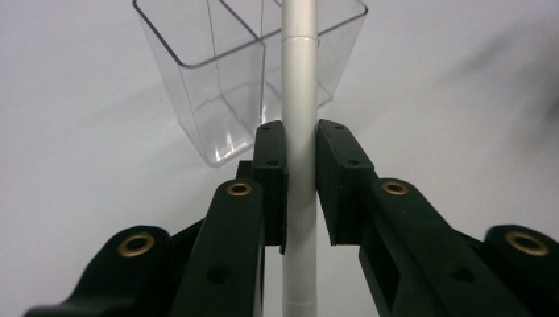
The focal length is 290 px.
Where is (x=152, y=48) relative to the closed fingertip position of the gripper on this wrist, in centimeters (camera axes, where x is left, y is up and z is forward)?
(7.6, 5.7, 5.2)

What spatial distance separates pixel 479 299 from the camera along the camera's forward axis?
0.131 feet

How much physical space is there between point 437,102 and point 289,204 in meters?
0.234

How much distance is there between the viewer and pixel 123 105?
241mm

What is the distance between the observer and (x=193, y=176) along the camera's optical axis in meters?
0.215

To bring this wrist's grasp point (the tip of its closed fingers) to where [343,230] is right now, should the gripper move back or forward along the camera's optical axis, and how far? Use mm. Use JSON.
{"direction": "back", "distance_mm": 29}

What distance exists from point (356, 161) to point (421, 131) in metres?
0.205

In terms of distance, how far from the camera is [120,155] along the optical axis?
219 millimetres

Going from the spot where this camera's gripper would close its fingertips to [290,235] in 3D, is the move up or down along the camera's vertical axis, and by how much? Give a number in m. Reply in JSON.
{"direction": "down", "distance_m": 0.030}

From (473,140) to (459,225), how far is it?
0.085 metres

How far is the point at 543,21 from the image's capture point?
13.19 inches

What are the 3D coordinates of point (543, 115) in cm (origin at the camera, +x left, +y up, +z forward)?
(-24.9, 4.1, 26.7)

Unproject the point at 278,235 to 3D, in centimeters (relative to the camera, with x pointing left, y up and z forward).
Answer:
(0.0, -2.2, 8.1)

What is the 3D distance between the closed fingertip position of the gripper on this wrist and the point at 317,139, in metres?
0.013

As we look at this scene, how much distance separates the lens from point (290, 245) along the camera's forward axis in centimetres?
9.6

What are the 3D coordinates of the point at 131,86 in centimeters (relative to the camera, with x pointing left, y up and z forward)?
(13.1, 6.4, 25.1)

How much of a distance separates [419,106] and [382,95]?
35 millimetres

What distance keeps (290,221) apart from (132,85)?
0.728ft

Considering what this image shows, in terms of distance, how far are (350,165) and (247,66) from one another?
9.7 centimetres

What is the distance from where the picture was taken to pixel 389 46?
0.300 meters

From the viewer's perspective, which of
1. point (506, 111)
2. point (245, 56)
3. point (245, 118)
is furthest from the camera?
point (506, 111)

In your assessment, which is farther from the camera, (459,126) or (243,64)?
(459,126)

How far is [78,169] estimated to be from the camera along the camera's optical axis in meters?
0.211

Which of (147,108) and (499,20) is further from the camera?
(499,20)

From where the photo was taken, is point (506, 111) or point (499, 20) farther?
point (499, 20)

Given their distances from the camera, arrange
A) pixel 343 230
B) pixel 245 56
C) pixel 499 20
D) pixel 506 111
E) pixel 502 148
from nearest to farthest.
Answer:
pixel 343 230, pixel 245 56, pixel 502 148, pixel 506 111, pixel 499 20

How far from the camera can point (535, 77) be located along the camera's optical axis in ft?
0.955
